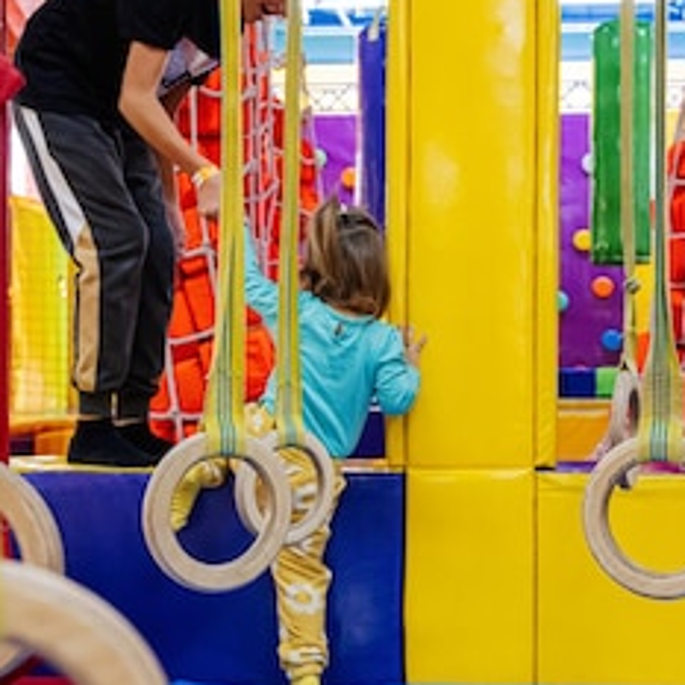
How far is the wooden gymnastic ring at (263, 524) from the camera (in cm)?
115.5
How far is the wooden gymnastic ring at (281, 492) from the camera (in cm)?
143.1
